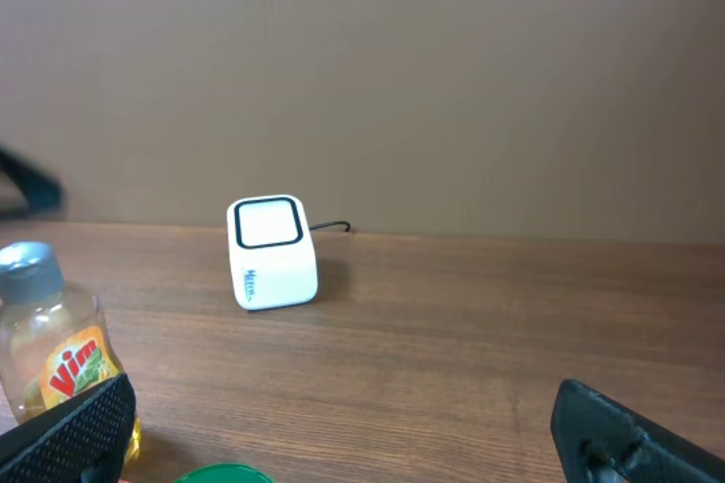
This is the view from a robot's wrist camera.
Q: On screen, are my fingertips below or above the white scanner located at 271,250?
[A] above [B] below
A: [B] below
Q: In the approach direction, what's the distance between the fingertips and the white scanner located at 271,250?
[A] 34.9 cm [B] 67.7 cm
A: [A] 34.9 cm
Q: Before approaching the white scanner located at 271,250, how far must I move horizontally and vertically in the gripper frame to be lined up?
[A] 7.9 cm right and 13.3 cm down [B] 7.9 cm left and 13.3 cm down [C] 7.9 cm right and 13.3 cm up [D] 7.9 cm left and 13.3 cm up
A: [B] 7.9 cm left and 13.3 cm down
